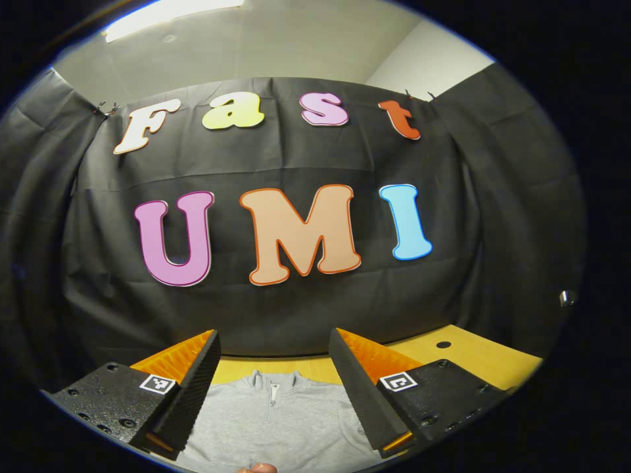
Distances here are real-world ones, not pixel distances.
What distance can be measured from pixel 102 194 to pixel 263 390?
3.021 ft

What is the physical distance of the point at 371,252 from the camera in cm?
63.8

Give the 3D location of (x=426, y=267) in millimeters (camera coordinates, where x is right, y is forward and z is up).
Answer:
(398, 665, -117)

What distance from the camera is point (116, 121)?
19.38 inches

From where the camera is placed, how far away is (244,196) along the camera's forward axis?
0.574 m

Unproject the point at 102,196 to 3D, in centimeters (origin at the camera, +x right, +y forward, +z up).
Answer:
(-76.8, 45.6, 17.8)

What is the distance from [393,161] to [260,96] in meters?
0.606

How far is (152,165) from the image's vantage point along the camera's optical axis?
0.531m

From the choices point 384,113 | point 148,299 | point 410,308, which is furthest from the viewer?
point 384,113

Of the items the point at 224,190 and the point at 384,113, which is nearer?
the point at 224,190

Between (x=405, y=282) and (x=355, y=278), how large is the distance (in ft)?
0.593

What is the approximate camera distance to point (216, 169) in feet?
1.895

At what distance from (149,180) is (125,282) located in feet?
1.372

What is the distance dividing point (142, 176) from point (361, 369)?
2.680 feet

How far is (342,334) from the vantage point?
0.139 metres

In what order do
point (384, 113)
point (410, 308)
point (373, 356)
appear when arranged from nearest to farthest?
1. point (373, 356)
2. point (410, 308)
3. point (384, 113)

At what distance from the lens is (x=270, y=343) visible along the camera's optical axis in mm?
577

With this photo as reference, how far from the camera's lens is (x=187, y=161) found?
56.4 cm

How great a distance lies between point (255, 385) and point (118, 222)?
734mm

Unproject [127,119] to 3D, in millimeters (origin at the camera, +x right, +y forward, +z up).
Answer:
(-817, 516, 638)

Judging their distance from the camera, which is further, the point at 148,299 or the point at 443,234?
the point at 443,234

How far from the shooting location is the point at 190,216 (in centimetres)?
52.0

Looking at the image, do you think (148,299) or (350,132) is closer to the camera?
(148,299)
